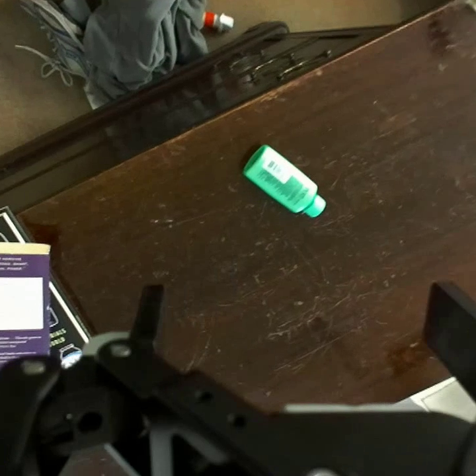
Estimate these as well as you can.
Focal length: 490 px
The object referred to as the green bottle is roughly 3.4 inches long.
The distance between the lens and the green bottle is 20.0 inches.
The estimated width of the green bottle is 1.6 inches.
Seen from the camera, the dark book lies at a depth of 21.5 inches.
